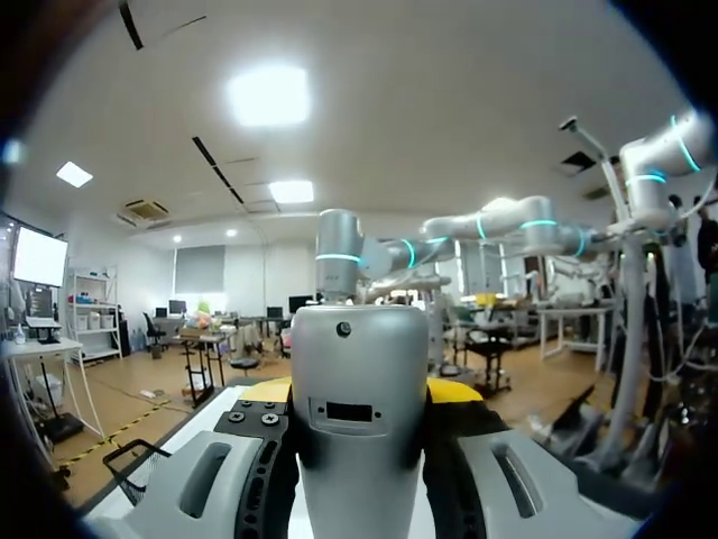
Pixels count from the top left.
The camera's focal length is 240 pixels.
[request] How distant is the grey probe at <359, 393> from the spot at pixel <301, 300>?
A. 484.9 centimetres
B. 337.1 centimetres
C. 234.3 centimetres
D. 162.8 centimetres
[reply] A
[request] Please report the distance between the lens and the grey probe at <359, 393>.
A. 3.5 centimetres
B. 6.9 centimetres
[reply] B
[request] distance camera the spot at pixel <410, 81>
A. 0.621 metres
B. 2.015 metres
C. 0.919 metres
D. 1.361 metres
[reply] D
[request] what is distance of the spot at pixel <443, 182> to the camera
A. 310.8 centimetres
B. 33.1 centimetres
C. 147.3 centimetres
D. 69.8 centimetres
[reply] A
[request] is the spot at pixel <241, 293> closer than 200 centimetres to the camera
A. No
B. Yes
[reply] A
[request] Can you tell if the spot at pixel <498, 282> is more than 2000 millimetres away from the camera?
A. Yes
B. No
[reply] A
